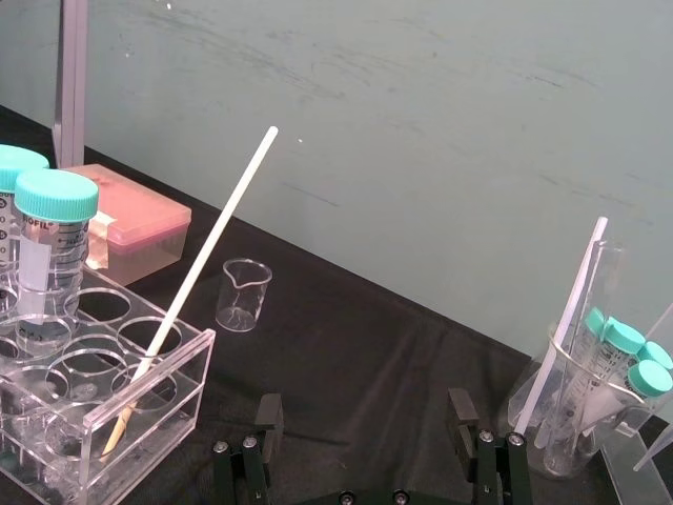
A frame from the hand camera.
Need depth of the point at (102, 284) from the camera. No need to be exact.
Close to 24 cm.
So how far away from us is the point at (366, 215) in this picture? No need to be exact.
Close to 76 cm.
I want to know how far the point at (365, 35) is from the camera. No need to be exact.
About 66 cm from the camera.
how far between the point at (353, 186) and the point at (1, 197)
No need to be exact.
My estimate is 59 cm.
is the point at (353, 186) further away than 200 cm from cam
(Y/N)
N
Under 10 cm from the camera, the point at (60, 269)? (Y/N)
N
